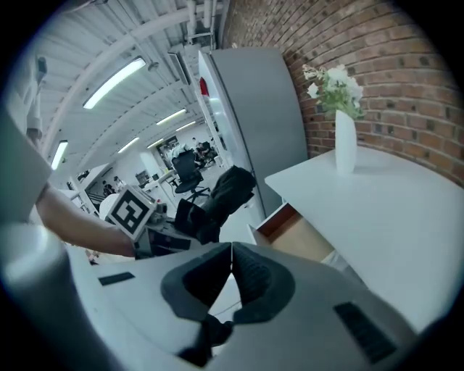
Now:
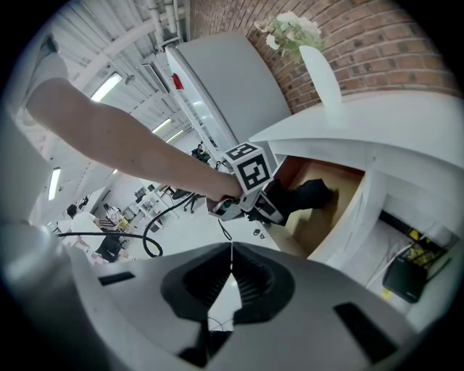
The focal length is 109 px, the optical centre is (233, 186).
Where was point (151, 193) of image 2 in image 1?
[154, 182]
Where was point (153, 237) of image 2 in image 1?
hidden
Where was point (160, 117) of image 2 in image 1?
[175, 105]
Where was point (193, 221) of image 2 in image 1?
hidden
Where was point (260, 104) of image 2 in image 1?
[280, 132]
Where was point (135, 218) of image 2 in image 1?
hidden
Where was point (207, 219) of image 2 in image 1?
hidden
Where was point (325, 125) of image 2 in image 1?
[325, 213]
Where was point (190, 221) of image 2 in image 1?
hidden
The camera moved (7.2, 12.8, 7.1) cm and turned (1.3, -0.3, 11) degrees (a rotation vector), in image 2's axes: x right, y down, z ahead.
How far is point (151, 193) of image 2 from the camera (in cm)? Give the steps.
Match in image 1: (154, 182)
Lens distortion: too large to triangulate
Depth ≈ 180.4 cm
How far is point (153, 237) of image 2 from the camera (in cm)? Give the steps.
Match in image 1: hidden, so can't triangulate
Depth ≈ 197.7 cm
